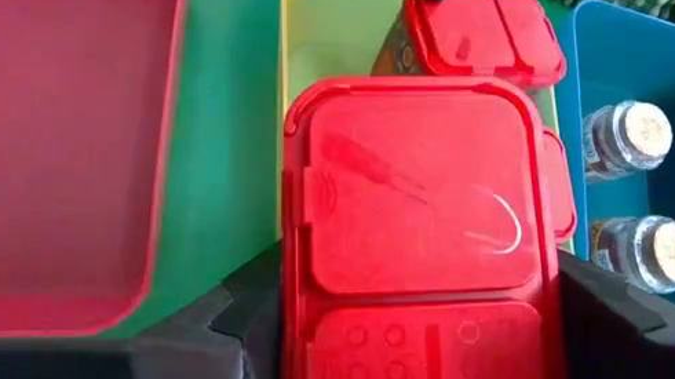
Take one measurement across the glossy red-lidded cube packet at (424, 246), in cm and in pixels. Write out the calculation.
Actual span: about 4.6 cm
Endpoints: (284, 246), (555, 246)
Span in the image = 555 - 284 = 271 px
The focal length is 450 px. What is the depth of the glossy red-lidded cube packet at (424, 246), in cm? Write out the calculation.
Depth = focal length * actual span / span in the image = 450 * 4.6 / 271 = 7.6 cm
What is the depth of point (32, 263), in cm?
18.2
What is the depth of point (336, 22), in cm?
23.3
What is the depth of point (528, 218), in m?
0.077
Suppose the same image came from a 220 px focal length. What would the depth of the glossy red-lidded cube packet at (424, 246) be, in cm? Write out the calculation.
Depth = focal length * actual span / span in the image = 220 * 4.6 / 271 = 3.7 cm
